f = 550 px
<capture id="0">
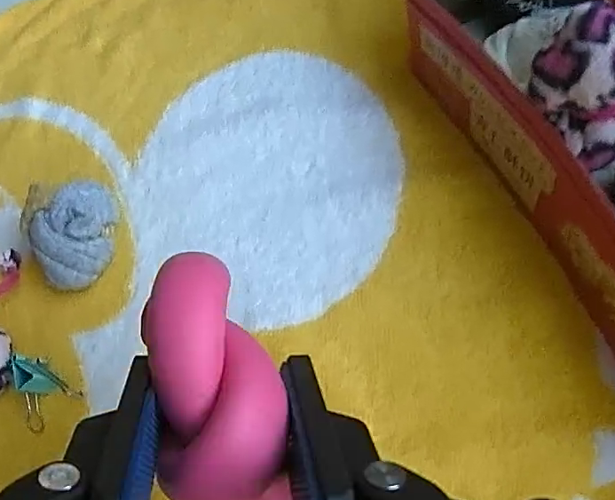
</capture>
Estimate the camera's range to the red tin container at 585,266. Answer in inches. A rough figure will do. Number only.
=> 7
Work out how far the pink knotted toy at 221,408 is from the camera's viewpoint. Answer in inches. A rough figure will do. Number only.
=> 4
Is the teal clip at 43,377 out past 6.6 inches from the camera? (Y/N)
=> Y.
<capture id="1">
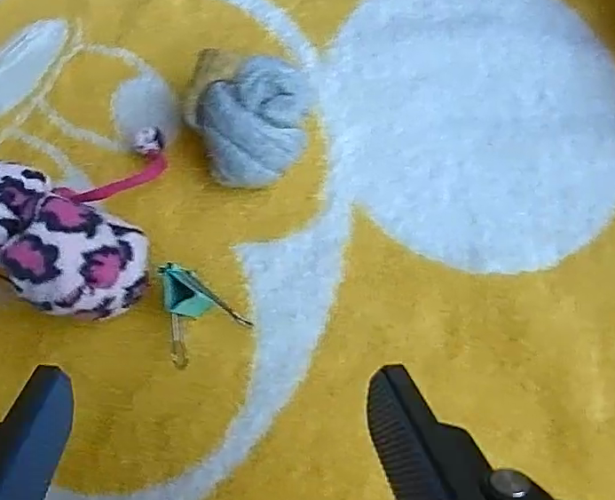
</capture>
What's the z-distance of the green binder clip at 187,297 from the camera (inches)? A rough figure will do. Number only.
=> 7
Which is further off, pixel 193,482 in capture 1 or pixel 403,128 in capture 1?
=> pixel 403,128 in capture 1
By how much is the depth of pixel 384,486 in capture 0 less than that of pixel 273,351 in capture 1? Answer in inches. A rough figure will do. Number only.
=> 4
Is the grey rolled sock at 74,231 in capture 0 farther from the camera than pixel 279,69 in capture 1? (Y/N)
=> Y.
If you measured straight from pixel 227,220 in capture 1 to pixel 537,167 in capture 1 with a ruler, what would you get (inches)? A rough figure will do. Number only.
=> 5
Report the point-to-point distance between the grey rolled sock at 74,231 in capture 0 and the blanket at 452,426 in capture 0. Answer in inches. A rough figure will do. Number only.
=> 7
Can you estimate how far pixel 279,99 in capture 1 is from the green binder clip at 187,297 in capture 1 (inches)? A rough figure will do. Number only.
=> 3
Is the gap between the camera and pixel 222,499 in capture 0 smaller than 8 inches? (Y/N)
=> Y.
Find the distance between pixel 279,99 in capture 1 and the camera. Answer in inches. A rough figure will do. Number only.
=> 7
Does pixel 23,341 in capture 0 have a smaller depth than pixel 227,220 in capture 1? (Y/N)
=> N.
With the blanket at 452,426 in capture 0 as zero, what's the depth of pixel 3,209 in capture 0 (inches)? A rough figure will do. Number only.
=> 4
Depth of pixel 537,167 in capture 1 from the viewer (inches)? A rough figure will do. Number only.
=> 8
